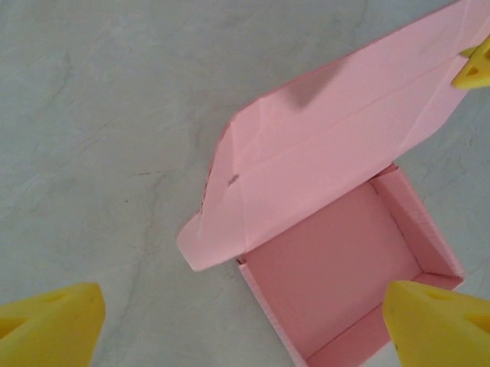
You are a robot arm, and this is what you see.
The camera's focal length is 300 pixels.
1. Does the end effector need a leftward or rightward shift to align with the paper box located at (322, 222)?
right
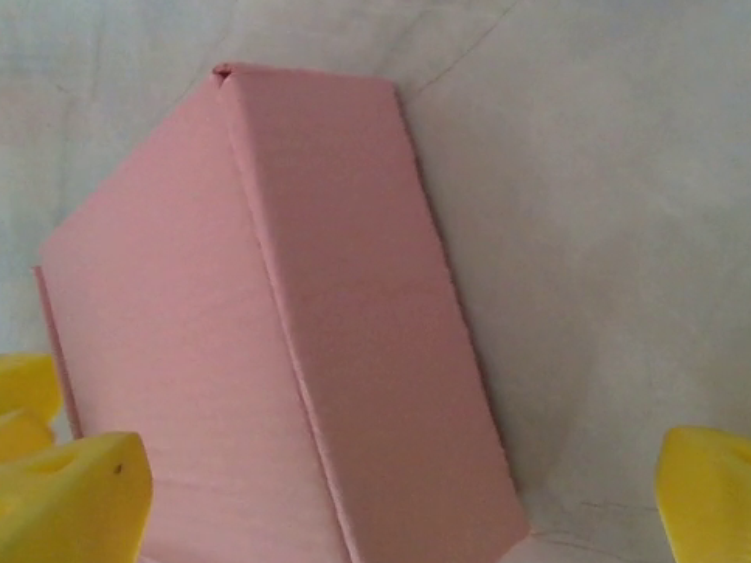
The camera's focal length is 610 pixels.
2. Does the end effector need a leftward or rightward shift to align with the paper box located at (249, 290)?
left
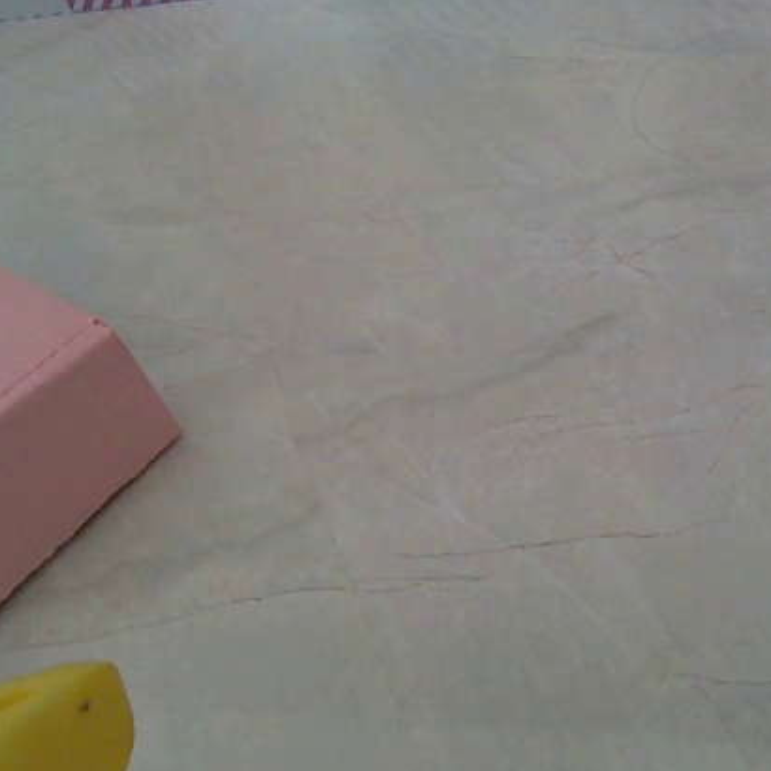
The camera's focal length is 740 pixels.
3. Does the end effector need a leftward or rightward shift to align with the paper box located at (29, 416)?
left
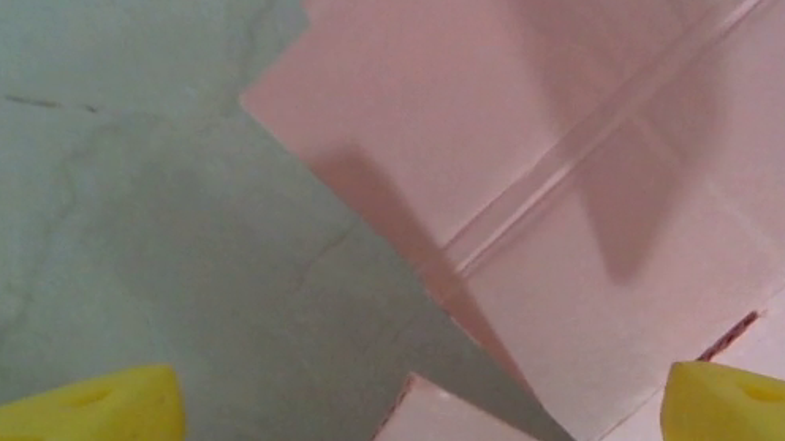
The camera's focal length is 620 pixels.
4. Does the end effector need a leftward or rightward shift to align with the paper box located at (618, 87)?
right
